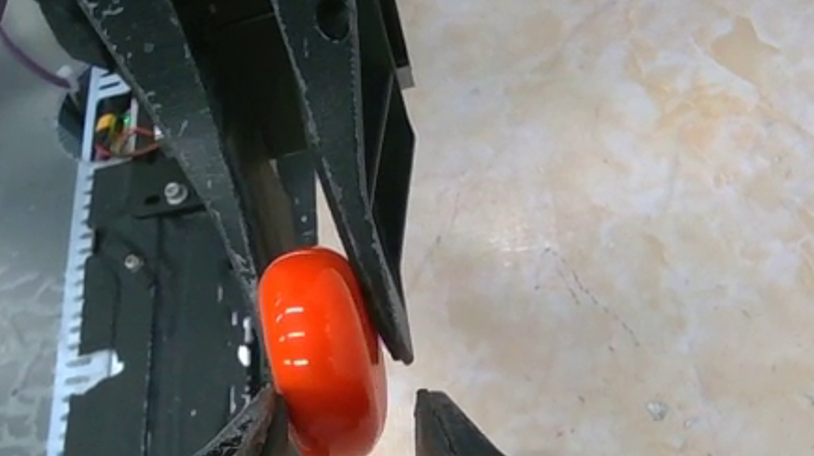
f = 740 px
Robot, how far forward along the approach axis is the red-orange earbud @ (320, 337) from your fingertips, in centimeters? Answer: 1.1 centimeters
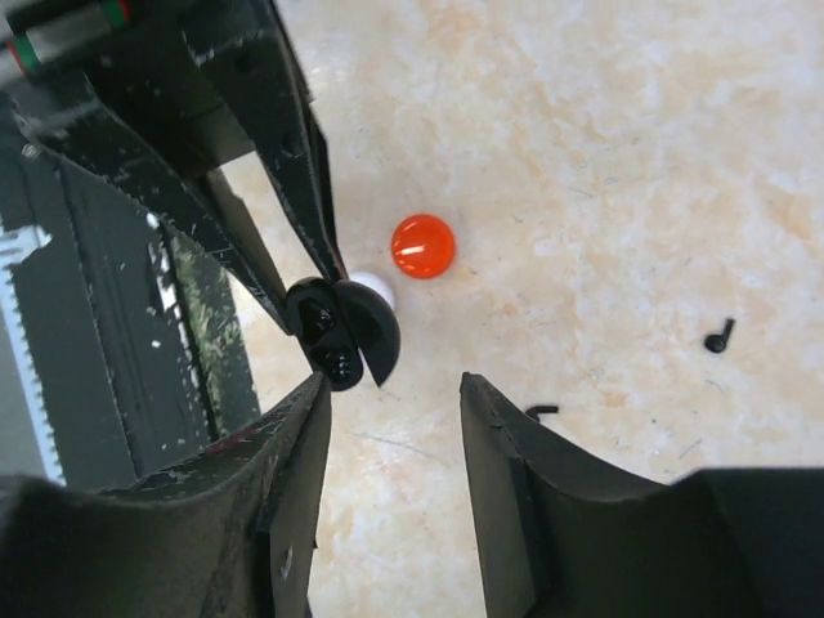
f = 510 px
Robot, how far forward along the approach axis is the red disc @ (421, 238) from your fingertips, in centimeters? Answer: 20.3 centimeters
